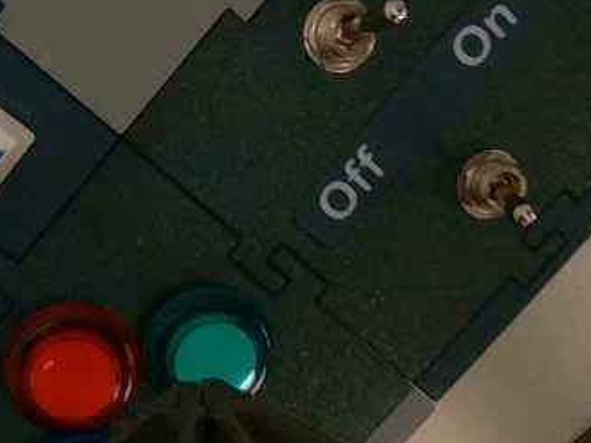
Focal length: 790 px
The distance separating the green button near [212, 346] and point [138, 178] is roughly 4.2cm.
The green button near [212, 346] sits 18.0cm from the camera.
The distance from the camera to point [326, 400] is 20.2cm.
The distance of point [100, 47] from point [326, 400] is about 10.3cm.
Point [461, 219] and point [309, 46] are 5.8cm apart.
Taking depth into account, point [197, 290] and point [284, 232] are 2.5cm apart.
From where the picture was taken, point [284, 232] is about 19.0cm away.
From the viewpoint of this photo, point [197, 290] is 18.5cm away.
